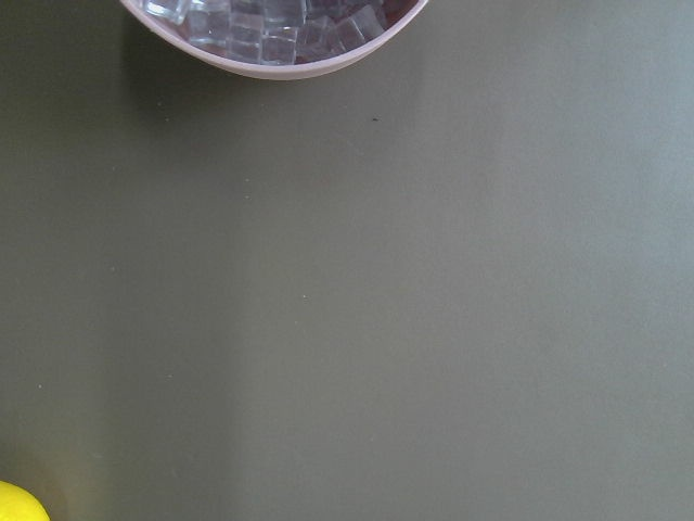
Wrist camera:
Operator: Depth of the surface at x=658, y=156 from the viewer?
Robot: about 14.1 inches
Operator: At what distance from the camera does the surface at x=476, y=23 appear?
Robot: about 13.6 inches
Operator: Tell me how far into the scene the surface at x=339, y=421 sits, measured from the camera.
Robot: about 14.0 inches
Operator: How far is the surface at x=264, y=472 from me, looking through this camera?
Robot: about 13.9 inches
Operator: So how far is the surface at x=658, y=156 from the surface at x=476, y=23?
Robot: about 6.4 inches
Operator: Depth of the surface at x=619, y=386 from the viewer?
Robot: about 14.4 inches
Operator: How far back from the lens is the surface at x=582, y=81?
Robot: about 13.9 inches
